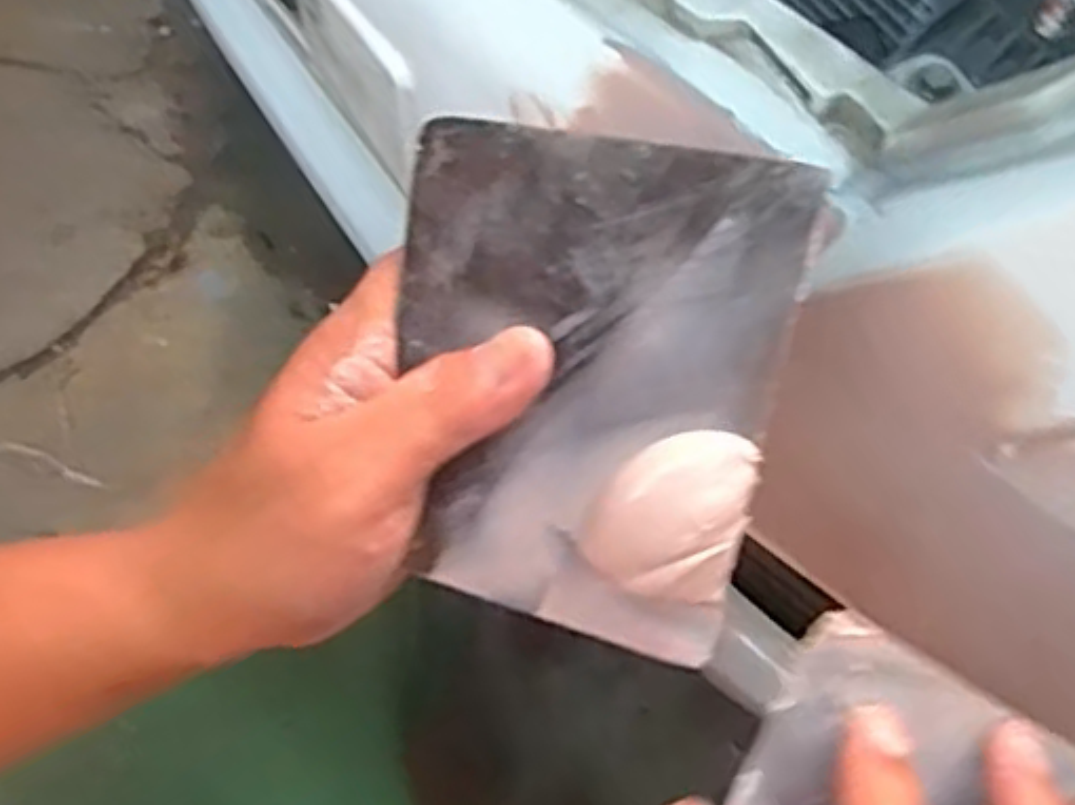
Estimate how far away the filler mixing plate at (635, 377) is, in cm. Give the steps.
Endpoints: (642, 140), (520, 616)
Real size ≈ 12.5 cm
Apparent size = sqrt((642 - 520)^2 + (616 - 140)^2) = 491 px
Focal length ≈ 1180 px
Distance from the camera = focal length * real size / apparent size = 1180 * 12.5 / 491 = 30.0 cm
